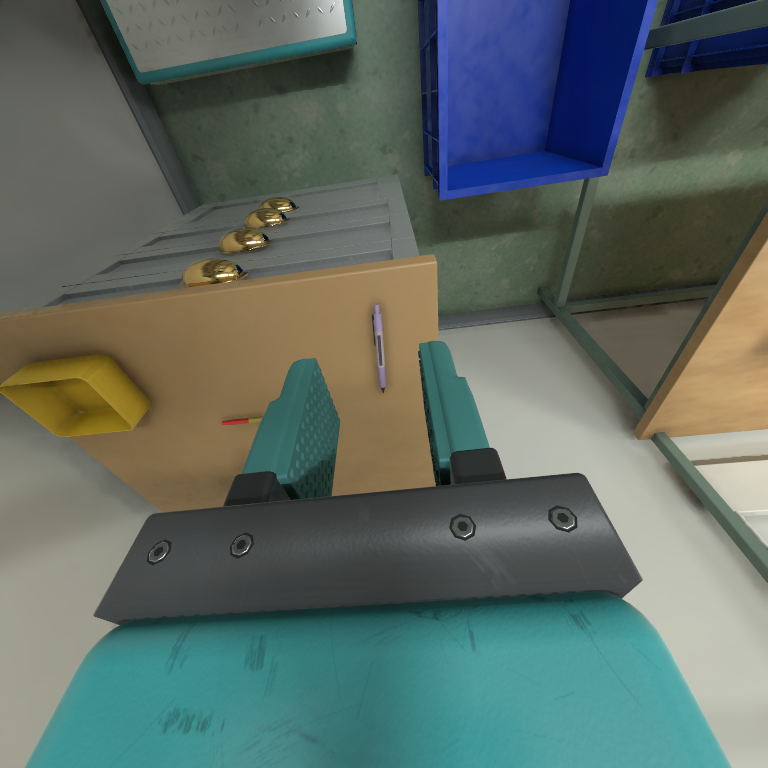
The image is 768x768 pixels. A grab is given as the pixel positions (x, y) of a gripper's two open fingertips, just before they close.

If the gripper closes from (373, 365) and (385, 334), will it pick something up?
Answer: No

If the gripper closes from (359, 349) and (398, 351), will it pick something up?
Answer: Yes

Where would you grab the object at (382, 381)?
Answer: [[368, 350], [392, 349]]

